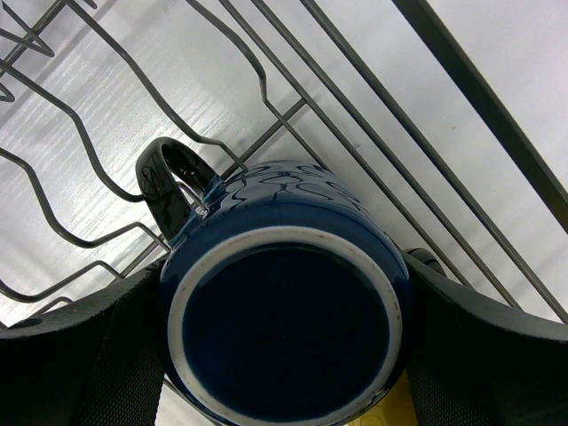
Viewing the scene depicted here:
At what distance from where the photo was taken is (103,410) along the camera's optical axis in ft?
0.282

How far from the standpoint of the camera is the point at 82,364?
7.8 cm

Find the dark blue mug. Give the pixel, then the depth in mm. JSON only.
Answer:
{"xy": [284, 329], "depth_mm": 99}

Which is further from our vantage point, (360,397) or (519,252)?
(519,252)

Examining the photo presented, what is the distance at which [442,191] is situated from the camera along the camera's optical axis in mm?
204

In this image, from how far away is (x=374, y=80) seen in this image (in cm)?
18.9

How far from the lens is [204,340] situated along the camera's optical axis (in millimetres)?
98

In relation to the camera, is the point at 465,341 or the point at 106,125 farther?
the point at 106,125

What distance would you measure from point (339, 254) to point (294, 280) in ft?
0.047

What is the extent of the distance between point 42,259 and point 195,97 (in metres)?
0.133

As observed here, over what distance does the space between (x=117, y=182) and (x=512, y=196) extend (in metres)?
0.232

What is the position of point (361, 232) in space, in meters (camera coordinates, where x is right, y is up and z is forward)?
(0.019, -0.005, 0.094)

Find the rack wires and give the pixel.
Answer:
[86, 135]

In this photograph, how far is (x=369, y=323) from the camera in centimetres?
9.8

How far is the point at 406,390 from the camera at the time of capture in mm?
126

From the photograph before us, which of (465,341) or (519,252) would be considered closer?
(465,341)

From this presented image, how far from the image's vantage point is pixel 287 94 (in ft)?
0.620

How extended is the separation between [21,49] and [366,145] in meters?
0.189

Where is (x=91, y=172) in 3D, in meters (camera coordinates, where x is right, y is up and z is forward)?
(-0.111, 0.024, 0.194)
